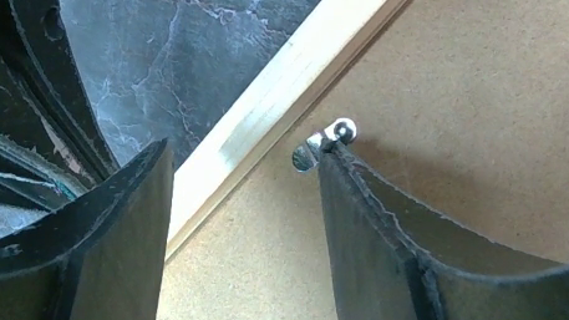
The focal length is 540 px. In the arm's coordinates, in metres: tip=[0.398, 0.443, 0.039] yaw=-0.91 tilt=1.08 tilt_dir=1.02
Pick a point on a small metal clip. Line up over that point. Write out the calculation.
Small metal clip: pixel (347, 126)
Going straight down, the gripper lands at: (292, 150)
Error right in the image: about 0.020 m
Error up in the image: about 0.007 m
Image right, in the arm's axes = (cos(yaw), sin(yaw)) = (cos(-0.91), sin(-0.91)) = (0.614, -0.790)
Image up, in the arm's axes = (-sin(yaw), cos(yaw)) = (0.790, 0.614)
Move = error right * image right + error up * image up = 0.020 * (0.614, -0.790) + 0.007 * (0.790, 0.614) = (0.018, -0.012) m
Goal = tip + move = (0.398, 0.443) + (0.018, -0.012) = (0.416, 0.431) m
Length of the move = sqrt(0.018^2 + (-0.012)^2) = 0.022 m
Lined up already (within 0.02 m)? 0.022 >= 0.02, so no
